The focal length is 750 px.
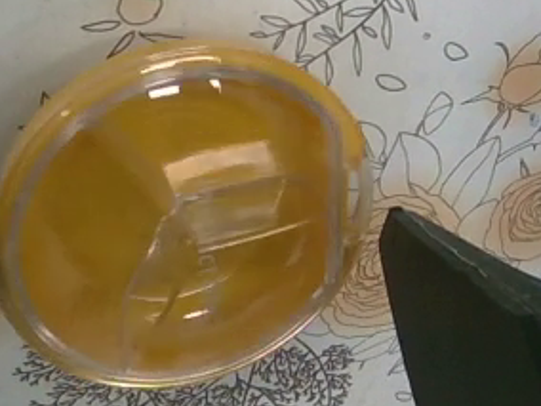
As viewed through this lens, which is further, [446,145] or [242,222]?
[446,145]

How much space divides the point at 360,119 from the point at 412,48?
18mm

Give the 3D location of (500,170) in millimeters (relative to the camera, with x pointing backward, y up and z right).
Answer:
(-183, 8, 54)

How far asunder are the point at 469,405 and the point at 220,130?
0.060 meters

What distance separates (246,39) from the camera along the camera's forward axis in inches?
5.75

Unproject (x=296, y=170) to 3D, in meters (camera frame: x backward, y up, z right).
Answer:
(-0.143, 0.006, 0.005)

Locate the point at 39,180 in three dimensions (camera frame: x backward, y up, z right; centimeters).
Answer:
(-13.0, 0.4, -4.1)

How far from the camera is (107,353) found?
14.8cm

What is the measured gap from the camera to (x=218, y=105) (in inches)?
5.23

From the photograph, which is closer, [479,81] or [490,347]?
[490,347]

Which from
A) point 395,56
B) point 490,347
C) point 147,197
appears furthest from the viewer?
point 395,56

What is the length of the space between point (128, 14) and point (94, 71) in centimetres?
1.3

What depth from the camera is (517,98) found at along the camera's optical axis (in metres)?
0.174

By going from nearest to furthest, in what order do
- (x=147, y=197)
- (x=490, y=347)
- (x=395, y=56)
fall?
(x=490, y=347)
(x=147, y=197)
(x=395, y=56)

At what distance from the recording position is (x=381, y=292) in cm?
19.1

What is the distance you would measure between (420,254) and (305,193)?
2.6 centimetres

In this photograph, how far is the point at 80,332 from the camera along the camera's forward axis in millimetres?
144

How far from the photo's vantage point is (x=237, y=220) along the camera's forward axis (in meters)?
0.142

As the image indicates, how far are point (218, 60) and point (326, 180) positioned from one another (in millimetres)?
33

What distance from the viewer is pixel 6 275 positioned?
137 millimetres

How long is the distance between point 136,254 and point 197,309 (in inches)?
0.71

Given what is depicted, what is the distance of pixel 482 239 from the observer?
0.193m
